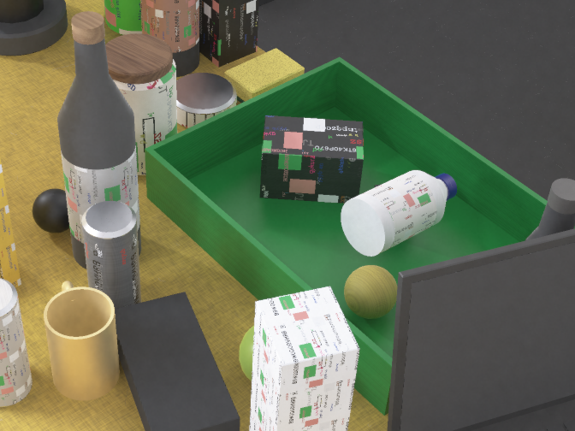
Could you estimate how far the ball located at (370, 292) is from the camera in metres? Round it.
1.1 metres
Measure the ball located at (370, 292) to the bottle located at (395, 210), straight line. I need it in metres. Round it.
0.1 metres
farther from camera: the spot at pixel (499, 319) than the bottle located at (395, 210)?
Nope
